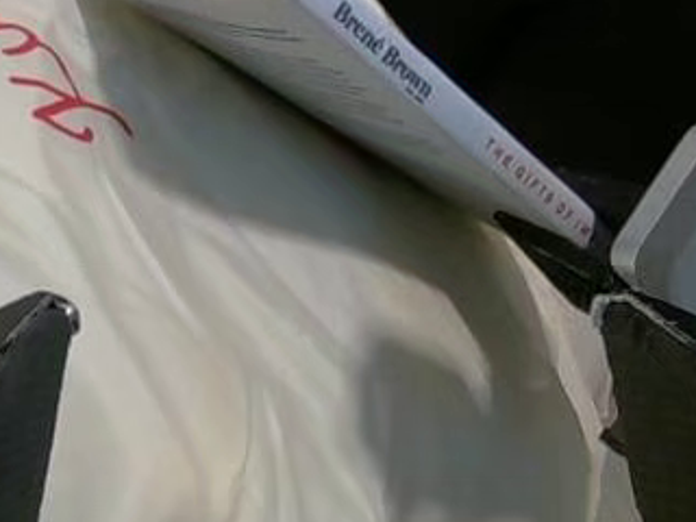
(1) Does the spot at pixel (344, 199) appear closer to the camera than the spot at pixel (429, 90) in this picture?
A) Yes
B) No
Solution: B
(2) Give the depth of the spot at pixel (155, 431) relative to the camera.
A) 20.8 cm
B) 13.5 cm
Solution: A
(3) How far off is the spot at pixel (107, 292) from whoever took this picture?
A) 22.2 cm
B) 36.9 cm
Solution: A
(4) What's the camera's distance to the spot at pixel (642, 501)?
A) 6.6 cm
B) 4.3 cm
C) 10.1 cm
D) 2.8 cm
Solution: C
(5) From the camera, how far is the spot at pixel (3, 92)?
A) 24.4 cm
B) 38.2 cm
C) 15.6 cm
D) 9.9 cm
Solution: A
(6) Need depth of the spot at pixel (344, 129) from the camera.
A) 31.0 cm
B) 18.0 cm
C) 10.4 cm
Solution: A
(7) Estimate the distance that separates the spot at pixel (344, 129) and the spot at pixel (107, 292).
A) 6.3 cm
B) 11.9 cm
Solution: B
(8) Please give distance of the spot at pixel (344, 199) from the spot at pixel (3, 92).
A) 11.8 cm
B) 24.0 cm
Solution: A
